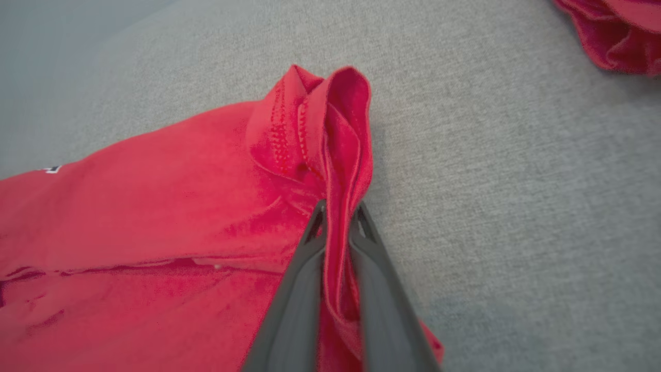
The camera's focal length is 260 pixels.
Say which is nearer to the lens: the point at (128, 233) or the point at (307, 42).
The point at (128, 233).
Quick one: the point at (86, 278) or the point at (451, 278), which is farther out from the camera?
The point at (86, 278).
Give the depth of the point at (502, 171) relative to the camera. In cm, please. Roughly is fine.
10 cm.
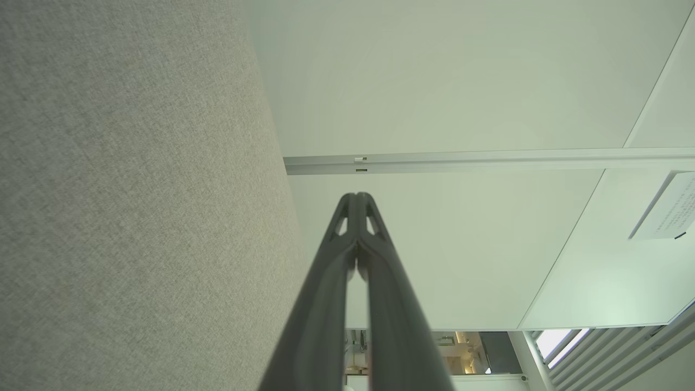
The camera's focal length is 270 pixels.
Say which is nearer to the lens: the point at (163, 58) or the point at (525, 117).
The point at (163, 58).
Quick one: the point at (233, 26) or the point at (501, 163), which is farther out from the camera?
The point at (501, 163).
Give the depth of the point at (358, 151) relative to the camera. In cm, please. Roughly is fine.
77 cm.
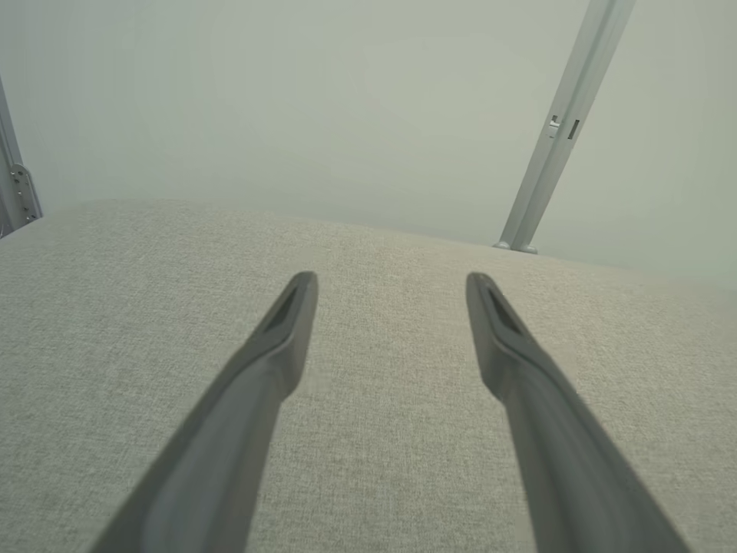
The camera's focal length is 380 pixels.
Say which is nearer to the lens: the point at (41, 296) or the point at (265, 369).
The point at (265, 369).
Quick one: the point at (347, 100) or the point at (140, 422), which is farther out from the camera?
The point at (347, 100).
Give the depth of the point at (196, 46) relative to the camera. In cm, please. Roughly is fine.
60 cm.
